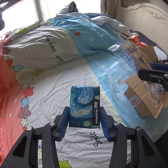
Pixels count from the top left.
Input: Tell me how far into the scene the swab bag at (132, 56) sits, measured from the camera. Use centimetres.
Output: 10.1 cm from the camera.
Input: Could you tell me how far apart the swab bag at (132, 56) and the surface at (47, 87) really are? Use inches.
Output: Around 15.8 in, point to point.
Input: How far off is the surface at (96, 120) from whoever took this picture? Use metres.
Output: 0.100 m from the camera.
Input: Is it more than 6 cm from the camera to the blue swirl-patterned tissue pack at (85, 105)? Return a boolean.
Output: True
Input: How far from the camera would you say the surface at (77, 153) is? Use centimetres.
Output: The depth is 21.1 cm.
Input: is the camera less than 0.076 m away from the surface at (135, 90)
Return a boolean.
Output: False
